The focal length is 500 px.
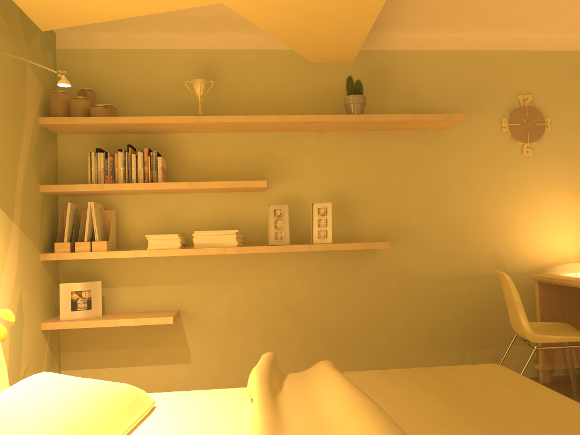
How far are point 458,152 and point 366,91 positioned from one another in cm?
77

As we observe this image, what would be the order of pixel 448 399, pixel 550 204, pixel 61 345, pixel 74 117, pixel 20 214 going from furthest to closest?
pixel 550 204 > pixel 61 345 > pixel 74 117 > pixel 20 214 > pixel 448 399

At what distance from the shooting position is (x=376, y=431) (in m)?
1.36

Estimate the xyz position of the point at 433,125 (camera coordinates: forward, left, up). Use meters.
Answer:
(3.34, -0.95, 0.61)

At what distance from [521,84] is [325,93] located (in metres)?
1.41

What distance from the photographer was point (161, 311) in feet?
10.5

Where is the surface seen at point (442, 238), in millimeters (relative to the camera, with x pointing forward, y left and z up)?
(3462, -1052, -146)

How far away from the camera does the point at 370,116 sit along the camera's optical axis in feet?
10.3

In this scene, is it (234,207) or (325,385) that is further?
(234,207)

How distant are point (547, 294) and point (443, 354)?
798 millimetres

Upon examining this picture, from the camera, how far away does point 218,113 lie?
11.0 feet

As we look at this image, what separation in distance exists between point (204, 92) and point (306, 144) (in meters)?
0.76

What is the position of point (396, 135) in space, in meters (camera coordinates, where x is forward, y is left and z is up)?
(3.46, -0.74, 0.57)

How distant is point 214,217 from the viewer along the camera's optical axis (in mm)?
3320

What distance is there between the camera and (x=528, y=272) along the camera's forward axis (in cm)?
351

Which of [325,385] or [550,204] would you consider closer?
[325,385]

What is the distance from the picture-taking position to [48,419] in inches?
55.5

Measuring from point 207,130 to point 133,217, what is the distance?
2.44ft

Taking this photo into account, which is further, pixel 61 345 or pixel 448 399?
pixel 61 345

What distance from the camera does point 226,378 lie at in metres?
3.28

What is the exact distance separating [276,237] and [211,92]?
42.3 inches

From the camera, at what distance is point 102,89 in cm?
329

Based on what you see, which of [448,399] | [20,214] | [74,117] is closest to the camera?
[448,399]
